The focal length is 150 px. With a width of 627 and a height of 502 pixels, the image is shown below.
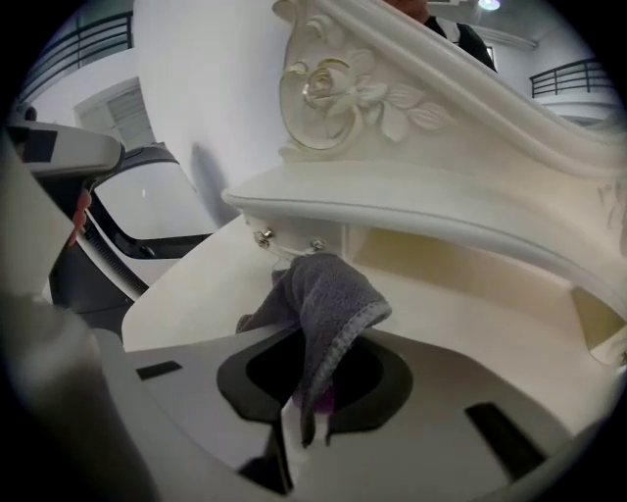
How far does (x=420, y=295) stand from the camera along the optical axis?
123mm

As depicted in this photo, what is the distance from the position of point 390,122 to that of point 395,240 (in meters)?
0.141

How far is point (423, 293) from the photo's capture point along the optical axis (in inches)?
4.86

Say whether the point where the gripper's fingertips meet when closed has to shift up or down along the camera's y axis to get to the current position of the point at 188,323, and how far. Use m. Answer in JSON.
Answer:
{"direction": "down", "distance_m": 0.036}

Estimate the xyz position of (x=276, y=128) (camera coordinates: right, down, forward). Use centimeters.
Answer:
(-7.6, -23.8, 23.8)

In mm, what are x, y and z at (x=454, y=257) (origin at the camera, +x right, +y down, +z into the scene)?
(168, 8, 142)

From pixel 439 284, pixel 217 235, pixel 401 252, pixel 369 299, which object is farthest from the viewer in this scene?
pixel 217 235

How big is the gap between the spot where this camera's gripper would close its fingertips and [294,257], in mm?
78

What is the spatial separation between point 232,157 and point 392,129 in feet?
1.399

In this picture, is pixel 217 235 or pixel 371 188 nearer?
pixel 371 188

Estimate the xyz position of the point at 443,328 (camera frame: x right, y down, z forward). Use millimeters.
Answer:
(110, 68, 96)

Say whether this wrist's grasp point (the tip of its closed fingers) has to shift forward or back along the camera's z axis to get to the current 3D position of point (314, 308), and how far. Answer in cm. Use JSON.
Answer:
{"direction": "back", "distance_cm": 2.1}

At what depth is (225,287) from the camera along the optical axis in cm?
17.2

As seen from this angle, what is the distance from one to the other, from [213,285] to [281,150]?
0.239 m

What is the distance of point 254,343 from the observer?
0.067 meters

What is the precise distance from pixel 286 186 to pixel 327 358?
135 millimetres

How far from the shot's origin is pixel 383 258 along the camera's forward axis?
16.4cm

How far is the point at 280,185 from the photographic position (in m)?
0.138

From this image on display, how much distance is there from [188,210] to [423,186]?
1.822 ft

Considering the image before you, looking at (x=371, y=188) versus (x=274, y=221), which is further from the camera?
(x=274, y=221)

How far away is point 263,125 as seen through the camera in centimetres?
24.7

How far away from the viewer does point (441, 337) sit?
91 mm

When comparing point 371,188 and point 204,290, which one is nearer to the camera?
point 371,188

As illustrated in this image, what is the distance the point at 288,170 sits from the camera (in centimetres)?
19.2

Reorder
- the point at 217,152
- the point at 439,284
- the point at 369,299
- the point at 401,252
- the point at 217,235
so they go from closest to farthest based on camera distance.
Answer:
the point at 369,299, the point at 439,284, the point at 401,252, the point at 217,235, the point at 217,152

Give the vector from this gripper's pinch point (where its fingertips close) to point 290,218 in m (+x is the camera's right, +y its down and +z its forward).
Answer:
(-0.016, -0.082, 0.026)

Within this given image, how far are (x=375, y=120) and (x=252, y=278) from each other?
23.7 cm
